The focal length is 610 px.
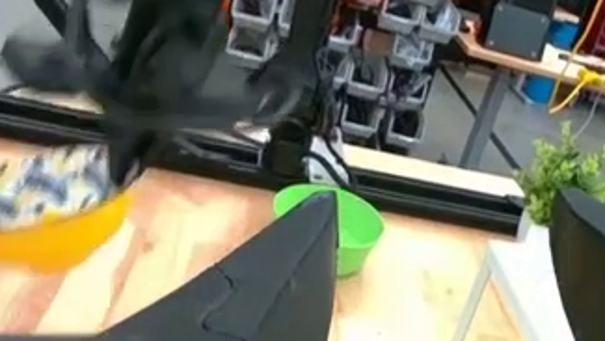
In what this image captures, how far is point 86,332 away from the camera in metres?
0.530

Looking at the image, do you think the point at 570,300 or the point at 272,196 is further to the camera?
the point at 272,196

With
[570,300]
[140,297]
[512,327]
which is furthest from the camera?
[512,327]

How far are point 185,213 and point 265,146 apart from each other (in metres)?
0.139

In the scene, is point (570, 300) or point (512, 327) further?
point (512, 327)

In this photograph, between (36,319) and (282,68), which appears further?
(282,68)

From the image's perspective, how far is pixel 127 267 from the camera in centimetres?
58.6

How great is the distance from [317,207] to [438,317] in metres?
0.548

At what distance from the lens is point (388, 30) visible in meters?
2.536

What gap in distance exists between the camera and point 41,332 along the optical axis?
1.670ft

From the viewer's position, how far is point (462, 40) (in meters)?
2.562

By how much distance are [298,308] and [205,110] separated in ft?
1.080

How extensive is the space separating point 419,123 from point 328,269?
2760 millimetres

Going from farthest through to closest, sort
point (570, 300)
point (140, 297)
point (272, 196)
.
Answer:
point (272, 196) > point (140, 297) > point (570, 300)

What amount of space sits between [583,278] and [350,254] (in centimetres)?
52.8

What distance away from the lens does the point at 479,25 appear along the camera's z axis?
2.649 metres

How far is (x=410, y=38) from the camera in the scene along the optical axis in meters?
2.492

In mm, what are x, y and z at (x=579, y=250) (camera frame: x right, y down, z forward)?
(42, 12, 88)

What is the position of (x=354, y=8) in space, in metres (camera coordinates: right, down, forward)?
(0.225, -0.690, 2.508)

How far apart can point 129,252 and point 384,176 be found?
0.369 metres

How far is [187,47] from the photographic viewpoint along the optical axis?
15.56 inches

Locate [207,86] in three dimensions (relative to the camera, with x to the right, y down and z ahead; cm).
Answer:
(-6.0, -5.5, 39.9)

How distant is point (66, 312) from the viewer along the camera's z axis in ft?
1.706
